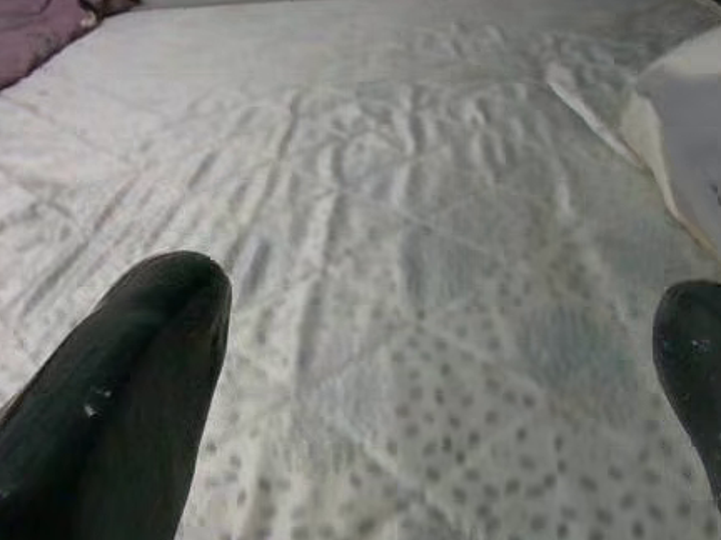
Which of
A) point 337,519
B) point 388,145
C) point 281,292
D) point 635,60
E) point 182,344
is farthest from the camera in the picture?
point 635,60

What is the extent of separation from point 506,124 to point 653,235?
25.3 cm

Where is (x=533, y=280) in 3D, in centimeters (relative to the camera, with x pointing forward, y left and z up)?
(47.9, -12.3, -0.8)

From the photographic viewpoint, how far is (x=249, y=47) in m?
1.065

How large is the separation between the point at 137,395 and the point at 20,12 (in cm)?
141.3

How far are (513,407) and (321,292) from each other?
0.169 meters

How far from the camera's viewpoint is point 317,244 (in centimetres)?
54.7

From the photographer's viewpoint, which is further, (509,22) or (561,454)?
(509,22)

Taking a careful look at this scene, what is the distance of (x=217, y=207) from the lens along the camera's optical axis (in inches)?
24.25

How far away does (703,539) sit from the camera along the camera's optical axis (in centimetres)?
30.1

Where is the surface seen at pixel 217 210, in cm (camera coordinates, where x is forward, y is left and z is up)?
(61.3, 12.5, 5.2)

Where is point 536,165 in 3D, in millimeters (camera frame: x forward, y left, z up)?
(636, -167, 98)

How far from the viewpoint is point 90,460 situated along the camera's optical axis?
0.063 metres

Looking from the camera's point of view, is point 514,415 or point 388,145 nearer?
point 514,415

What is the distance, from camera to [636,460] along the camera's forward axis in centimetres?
34.0

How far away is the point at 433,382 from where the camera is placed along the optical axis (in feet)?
1.308

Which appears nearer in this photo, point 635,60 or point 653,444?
point 653,444

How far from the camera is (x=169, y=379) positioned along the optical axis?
0.081 m

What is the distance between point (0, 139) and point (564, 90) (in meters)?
0.668

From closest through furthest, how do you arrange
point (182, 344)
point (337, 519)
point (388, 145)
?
1. point (182, 344)
2. point (337, 519)
3. point (388, 145)

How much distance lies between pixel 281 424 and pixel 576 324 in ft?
0.645

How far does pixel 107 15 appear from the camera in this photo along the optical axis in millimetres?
1334

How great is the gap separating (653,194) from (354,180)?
10.47 inches
